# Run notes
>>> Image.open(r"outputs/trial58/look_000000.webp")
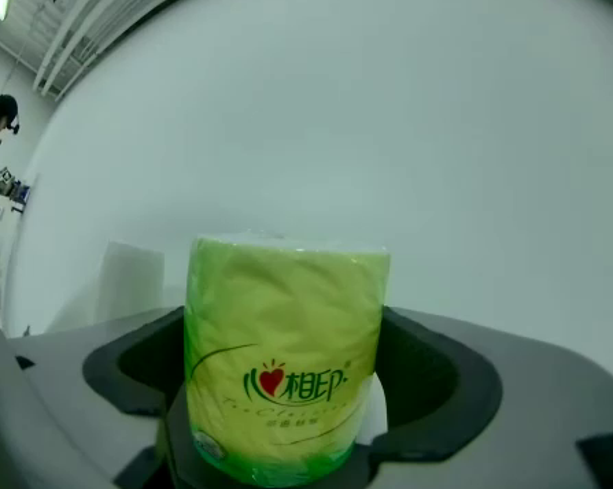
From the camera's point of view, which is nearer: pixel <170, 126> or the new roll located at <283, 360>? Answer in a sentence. Of the two, pixel <170, 126> and the new roll located at <283, 360>, the one nearest the camera is the new roll located at <283, 360>.
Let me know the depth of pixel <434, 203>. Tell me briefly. The range from the camera to pixel <434, 203> is 6.1 inches.
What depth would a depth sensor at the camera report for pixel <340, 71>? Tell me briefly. Pixel <340, 71> sits 7.7 inches from the camera.
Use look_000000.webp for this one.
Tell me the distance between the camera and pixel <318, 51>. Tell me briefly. From the lens, pixel <318, 51> is about 8.2 inches away.
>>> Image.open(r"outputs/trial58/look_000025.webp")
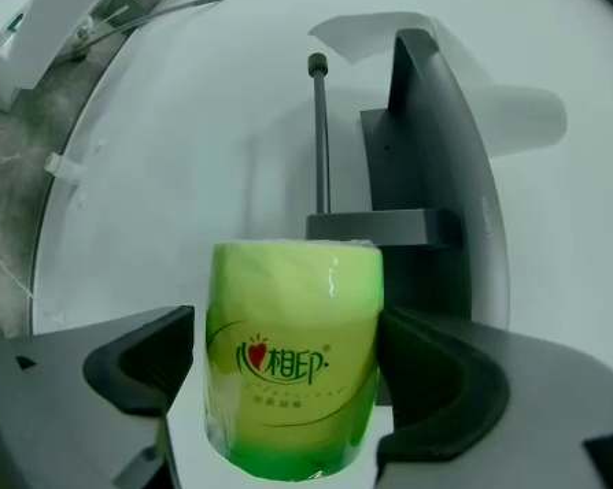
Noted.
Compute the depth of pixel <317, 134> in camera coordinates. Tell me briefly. The distance between the lens and pixel <317, 134> is 4.9 inches.
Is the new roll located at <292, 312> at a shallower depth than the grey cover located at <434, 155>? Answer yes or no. Yes
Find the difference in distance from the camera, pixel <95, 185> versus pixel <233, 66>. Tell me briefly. Relative to pixel <233, 66>, pixel <95, 185> is further back by 2.1 inches.
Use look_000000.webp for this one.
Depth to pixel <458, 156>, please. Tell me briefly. Pixel <458, 156> appears at a camera distance of 6.1 inches.
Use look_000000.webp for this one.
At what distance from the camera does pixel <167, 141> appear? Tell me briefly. The camera is separated from pixel <167, 141> by 9.6 inches.
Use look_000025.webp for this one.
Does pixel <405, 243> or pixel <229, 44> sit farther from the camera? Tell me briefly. For pixel <405, 243> versus pixel <229, 44>, the deeper object is pixel <229, 44>.
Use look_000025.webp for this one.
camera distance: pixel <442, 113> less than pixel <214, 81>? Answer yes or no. Yes
